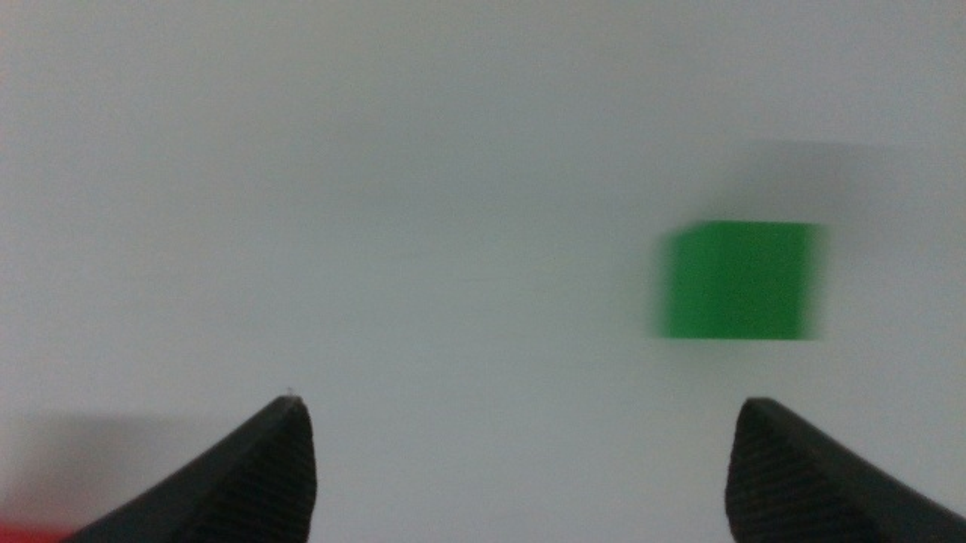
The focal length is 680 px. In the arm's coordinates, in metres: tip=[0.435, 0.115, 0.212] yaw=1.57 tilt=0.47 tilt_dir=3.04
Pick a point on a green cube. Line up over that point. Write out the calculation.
Green cube: at (743, 282)
Spot straight below the gripper: (477, 384)
Offset right in the image ≈ 0.109 m
Offset up in the image ≈ 0.045 m
Image right, in the arm's axes = (cos(yaw), sin(yaw)) = (cos(1.57), sin(1.57)) = (0.001, 1.000)
Image up, in the arm's axes = (-sin(yaw), cos(yaw)) = (-1.000, 0.001)
Move = offset right × image right + offset up × image up = 0.109 × (0.001, 1.000) + 0.045 × (-1.000, 0.001) = (-0.045, 0.109) m
Target = tip + move = (0.435, 0.115) + (-0.045, 0.109) = (0.390, 0.224) m
Length of the move = √((-0.045)² + 0.109²) = 0.118 m
Already lined up (within 0.02 m)? 0.118 ≥ 0.02, so no
